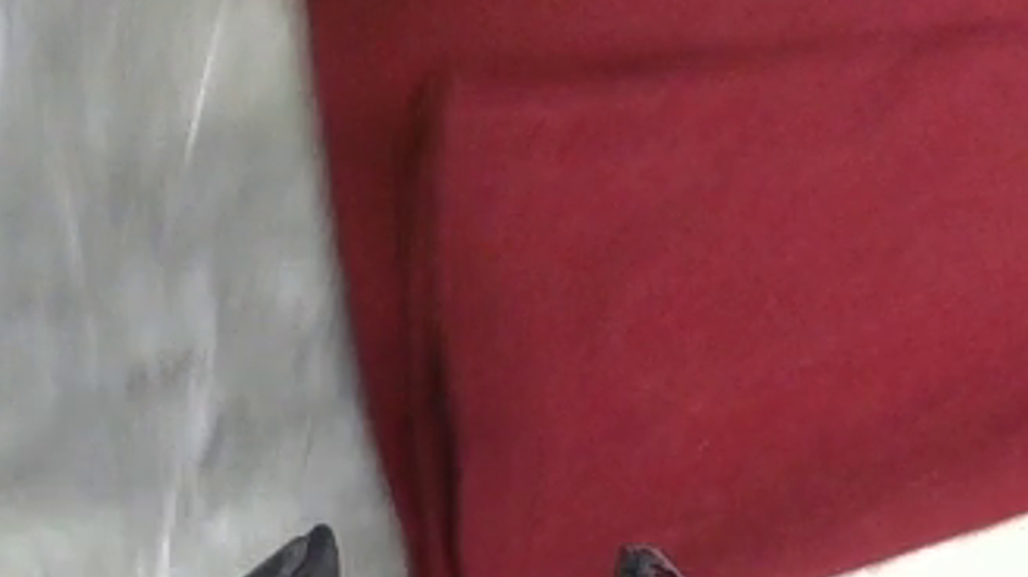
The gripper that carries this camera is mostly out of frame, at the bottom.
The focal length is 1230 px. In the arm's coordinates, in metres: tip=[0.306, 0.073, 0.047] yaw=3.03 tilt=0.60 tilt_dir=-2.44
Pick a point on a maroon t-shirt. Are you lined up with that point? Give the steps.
Maroon t-shirt: pixel (841, 136)
Where the gripper would land, going straight down: (368, 432)
Error right in the image ≈ 0.080 m
Error up in the image ≈ 0.037 m
Image right, in the arm's axes = (cos(yaw), sin(yaw)) = (cos(3.03), sin(3.03)) = (-0.994, 0.111)
Image up, in the arm's axes = (-sin(yaw), cos(yaw)) = (-0.111, -0.994)
Move = error right × image right + error up × image up = 0.080 × (-0.994, 0.111) + 0.037 × (-0.111, -0.994) = (-0.084, -0.028) m
New position = tip + move = (0.306, 0.073) + (-0.084, -0.028) = (0.222, 0.045) m
Distance to move = √((-0.084)² + (-0.028)²) = 0.089 m
Lined up (within 0.02 m)? 0.089 ≥ 0.02, so no
